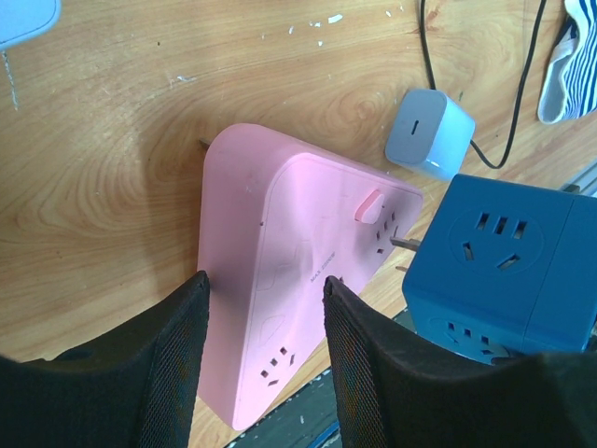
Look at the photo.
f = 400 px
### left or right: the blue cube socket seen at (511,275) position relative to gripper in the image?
Right

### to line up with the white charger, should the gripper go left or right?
Right

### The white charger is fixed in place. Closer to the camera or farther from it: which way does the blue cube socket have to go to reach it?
Farther

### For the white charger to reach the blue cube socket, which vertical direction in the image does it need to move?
Down

